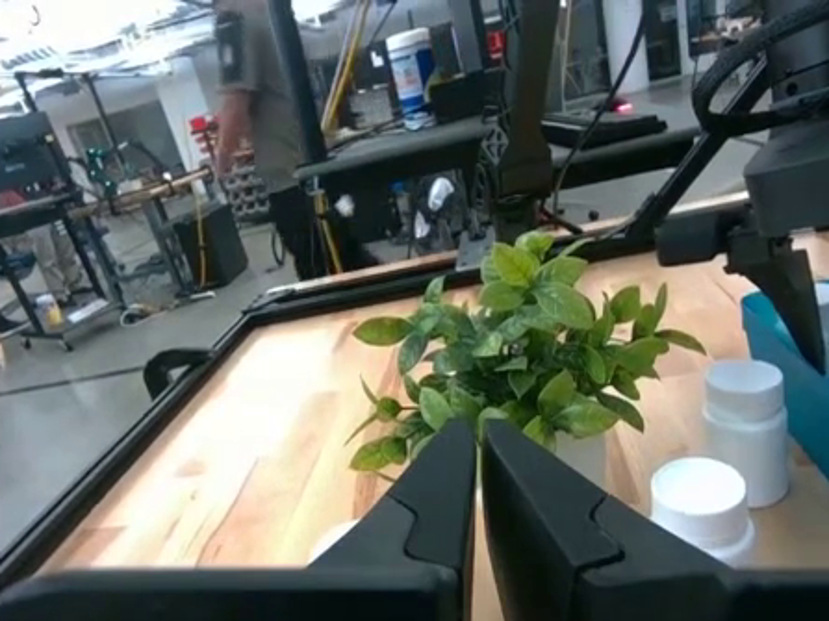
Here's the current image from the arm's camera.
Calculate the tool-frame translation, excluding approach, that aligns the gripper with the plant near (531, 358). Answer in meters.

right: 0.039 meters, down: 0.046 meters

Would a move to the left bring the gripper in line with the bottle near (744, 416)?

no

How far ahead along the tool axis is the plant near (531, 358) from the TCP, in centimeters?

15.8 centimeters

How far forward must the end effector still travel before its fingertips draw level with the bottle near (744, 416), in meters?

0.172 meters

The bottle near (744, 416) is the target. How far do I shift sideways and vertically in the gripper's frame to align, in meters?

right: 0.151 meters, down: 0.083 meters

